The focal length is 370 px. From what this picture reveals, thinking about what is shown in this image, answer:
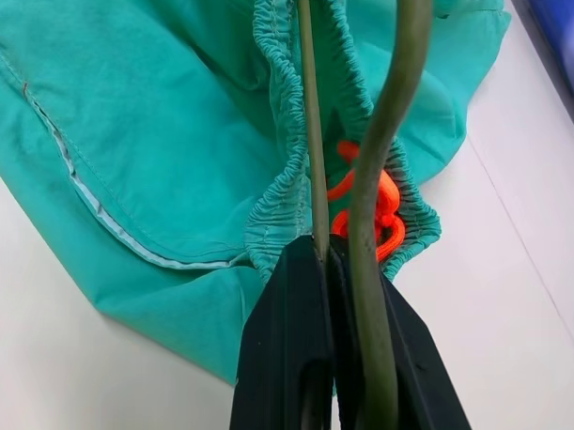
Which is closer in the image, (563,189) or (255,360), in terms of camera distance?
(255,360)

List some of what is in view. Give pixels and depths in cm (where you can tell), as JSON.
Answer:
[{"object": "orange drawstring", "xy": [385, 197], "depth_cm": 10.4}, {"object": "thin olive-green wire hanger", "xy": [310, 126]}]

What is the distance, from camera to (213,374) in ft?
0.51

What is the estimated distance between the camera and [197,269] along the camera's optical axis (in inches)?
6.07

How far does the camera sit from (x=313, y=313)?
0.07 m

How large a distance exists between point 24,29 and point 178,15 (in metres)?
0.07

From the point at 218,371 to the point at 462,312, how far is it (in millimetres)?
185

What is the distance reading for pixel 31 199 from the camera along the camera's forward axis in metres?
0.14

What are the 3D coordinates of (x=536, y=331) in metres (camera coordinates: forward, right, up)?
(0.297, 0.199, -0.093)

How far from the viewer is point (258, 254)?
127 millimetres

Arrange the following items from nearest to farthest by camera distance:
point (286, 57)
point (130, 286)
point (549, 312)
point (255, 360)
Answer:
point (255, 360) < point (286, 57) < point (130, 286) < point (549, 312)

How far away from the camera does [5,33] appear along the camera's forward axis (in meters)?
0.15

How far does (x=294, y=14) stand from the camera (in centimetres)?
10.7

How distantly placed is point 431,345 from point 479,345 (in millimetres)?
232

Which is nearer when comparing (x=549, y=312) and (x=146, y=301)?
(x=146, y=301)

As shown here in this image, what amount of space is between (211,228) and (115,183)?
0.04 meters

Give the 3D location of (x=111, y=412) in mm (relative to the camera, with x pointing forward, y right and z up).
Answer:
(141, -68, -76)

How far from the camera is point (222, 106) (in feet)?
0.62
